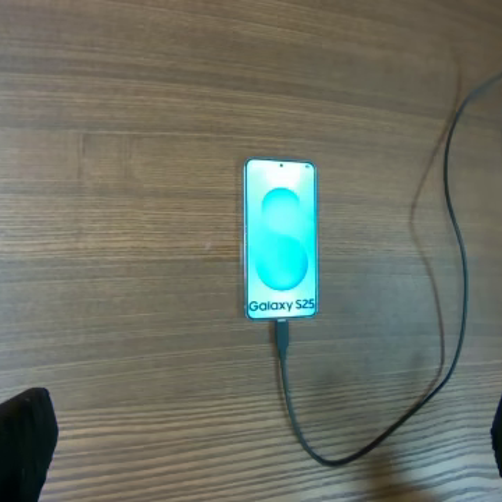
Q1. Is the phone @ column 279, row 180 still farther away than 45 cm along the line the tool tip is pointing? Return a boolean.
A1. false

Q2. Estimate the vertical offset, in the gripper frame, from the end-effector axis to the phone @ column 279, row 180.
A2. down by 5.3 cm

